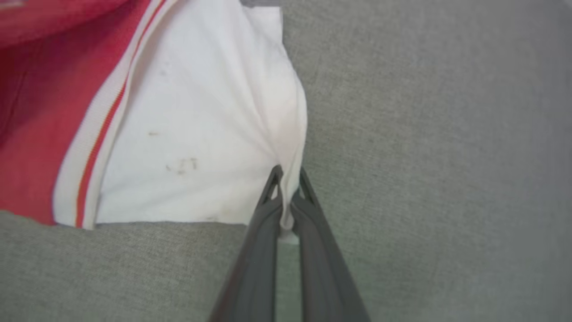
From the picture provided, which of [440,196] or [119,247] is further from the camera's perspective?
[440,196]

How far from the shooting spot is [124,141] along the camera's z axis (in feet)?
0.356

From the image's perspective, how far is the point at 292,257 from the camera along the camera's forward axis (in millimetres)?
118

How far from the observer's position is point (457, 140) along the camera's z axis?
0.145m

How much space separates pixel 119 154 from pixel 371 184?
0.454 feet

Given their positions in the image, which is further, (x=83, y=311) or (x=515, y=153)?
(x=515, y=153)

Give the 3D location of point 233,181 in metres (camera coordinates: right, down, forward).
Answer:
(-0.027, 0.012, 0.113)

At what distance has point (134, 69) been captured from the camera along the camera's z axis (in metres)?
0.110

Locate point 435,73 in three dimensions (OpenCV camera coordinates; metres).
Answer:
(0.107, -0.060, 0.150)

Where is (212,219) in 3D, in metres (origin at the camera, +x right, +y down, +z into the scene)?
(-0.039, 0.032, 0.115)

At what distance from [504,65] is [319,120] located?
0.565ft

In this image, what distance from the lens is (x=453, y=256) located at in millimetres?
134

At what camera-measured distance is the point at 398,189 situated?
5.22 inches

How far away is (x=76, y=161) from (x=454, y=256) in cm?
22.3

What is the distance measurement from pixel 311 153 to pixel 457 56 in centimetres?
14.0

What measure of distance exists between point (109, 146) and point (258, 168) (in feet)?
0.250

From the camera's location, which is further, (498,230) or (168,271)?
(498,230)

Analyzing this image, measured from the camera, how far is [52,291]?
0.101 m

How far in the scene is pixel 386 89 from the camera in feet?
0.459

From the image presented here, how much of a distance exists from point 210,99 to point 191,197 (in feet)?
0.170

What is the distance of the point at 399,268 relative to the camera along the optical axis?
12.7 centimetres
